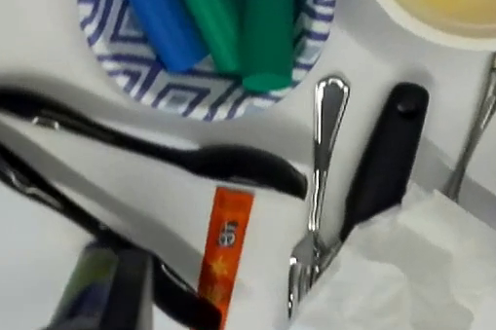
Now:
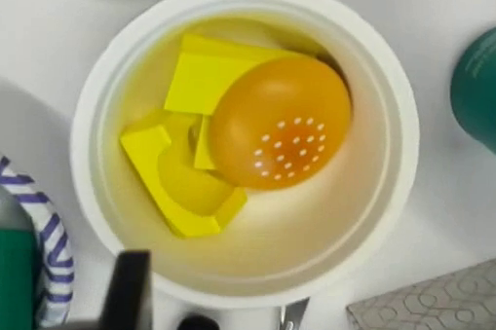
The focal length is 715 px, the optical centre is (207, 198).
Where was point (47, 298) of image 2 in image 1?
[306, 36]
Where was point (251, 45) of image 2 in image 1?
out of view
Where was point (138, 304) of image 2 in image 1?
on the gripper
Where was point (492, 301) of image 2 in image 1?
out of view
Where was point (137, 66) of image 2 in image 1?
out of view
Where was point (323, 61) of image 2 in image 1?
out of view
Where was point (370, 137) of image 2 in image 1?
out of view
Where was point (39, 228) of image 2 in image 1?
out of view
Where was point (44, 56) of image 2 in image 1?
out of view
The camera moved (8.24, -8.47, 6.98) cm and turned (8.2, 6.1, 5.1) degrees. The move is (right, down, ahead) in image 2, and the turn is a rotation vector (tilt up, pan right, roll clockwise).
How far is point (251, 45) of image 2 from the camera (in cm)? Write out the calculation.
In image 1: out of view, so can't triangulate
Depth by eye ≈ 32.6 cm
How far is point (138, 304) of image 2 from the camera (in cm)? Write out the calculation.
In image 1: it moves with the camera, so can't triangulate
Depth by eye ≈ 13.2 cm
